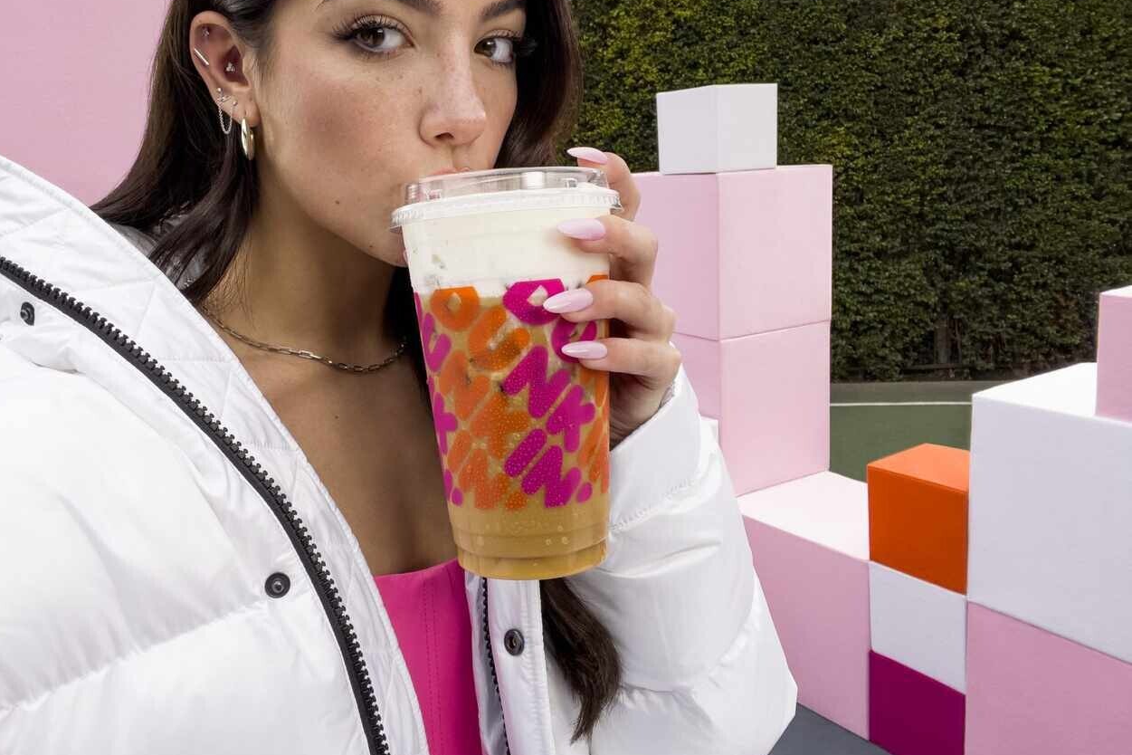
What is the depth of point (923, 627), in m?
2.385
